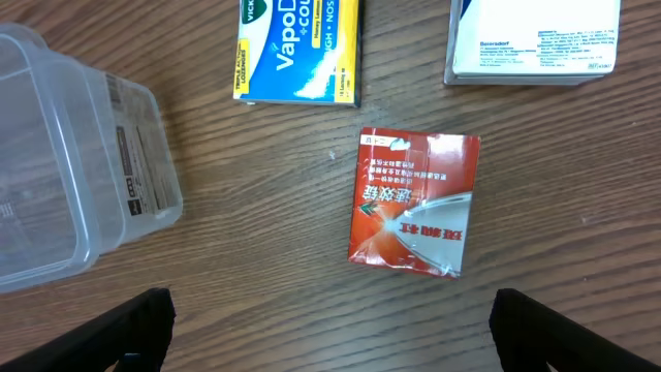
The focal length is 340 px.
far object point <112, 121> vs point <580, 51>: Point <112, 121>
depth at point <650, 119>: 7.9 in
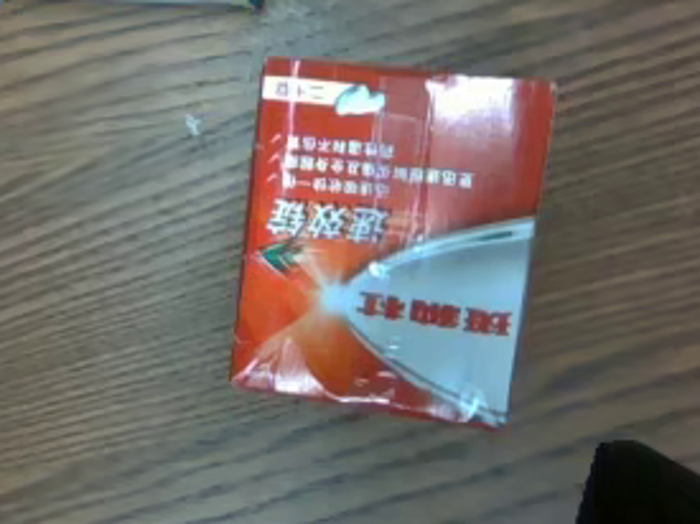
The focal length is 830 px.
depth at point <42, 199>: 9.4 in
